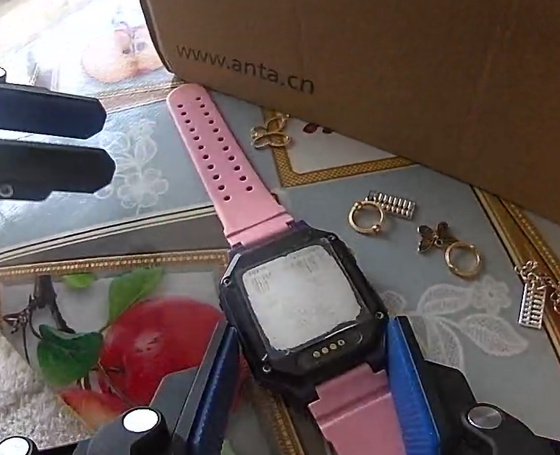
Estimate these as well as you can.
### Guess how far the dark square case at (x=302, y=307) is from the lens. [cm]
about 13.2 cm

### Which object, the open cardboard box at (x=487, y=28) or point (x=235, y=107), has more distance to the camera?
point (x=235, y=107)

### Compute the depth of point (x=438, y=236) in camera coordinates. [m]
about 0.163 m

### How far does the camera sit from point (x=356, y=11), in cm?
about 14.3 cm

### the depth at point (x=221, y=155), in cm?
about 19.4 cm

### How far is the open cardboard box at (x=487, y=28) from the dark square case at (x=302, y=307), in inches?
about 4.1 in

